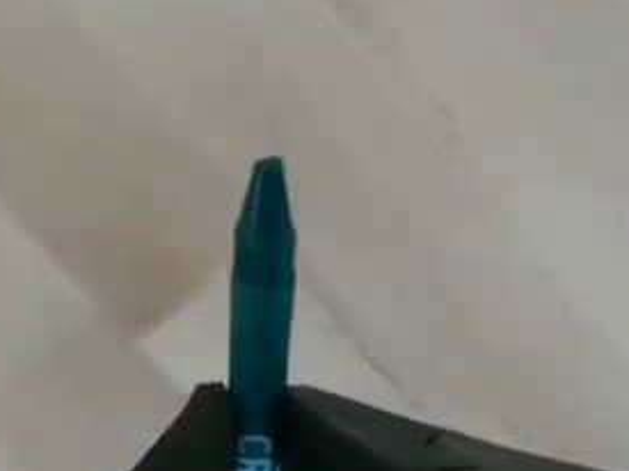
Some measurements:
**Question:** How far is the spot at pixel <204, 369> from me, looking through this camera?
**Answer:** 19.5cm

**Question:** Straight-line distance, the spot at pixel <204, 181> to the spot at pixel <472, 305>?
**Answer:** 7.3cm

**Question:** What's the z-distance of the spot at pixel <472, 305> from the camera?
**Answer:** 19.1cm

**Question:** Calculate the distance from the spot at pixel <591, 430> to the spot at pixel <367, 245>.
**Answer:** 7.7cm

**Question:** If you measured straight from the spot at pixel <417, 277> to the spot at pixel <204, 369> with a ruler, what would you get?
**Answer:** 6.0cm

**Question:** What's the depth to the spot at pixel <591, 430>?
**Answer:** 20.1cm

